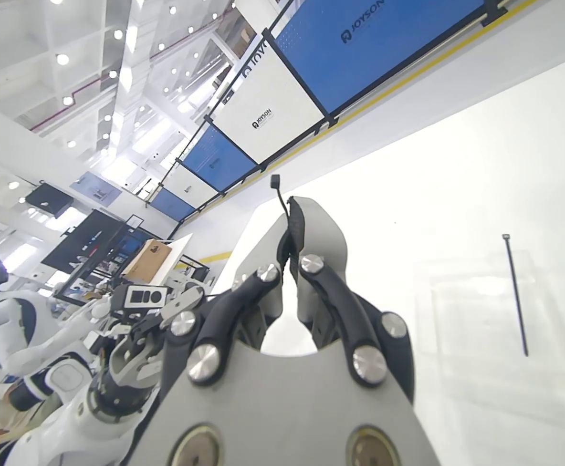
Q1. In this picture, how far from the camera is the spot at (150, 210)?
(A) 15.20 m (B) 4.67 m (C) 8.42 m
A1. (B) 4.67 m

Q2. Would you say the spot at (470, 52) or the spot at (66, 261) is farther from the camera?
(A) the spot at (66, 261) (B) the spot at (470, 52)
A2. (A) the spot at (66, 261)

Q3. Who's farther from the camera here, the spot at (381, 47) or the spot at (329, 105)?
(A) the spot at (329, 105) (B) the spot at (381, 47)
A3. (A) the spot at (329, 105)

Q4. What's the camera's distance to the spot at (488, 81)?
(A) 1.06 m (B) 0.61 m
A4. (A) 1.06 m

Q5. Tell me the distance from the camera to the spot at (349, 305).
(A) 0.02 m (B) 0.07 m (C) 0.04 m
A5. (B) 0.07 m

Q6. From the spot at (470, 52), how far is the spot at (381, 47)?
(A) 0.22 m (B) 0.68 m (C) 0.39 m (D) 0.13 m
A6. (B) 0.68 m

Q7. Please estimate how far the spot at (150, 210) lies from the spot at (488, 81).
(A) 7.99 m (B) 5.31 m (C) 3.53 m
A7. (B) 5.31 m

